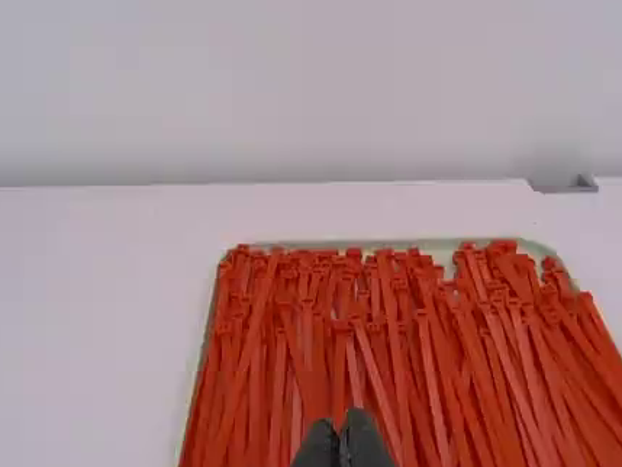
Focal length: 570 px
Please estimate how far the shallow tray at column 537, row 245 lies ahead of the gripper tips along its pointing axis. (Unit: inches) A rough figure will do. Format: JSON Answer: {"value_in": 13}
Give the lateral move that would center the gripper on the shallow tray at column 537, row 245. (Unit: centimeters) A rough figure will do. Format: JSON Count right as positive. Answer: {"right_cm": 16}
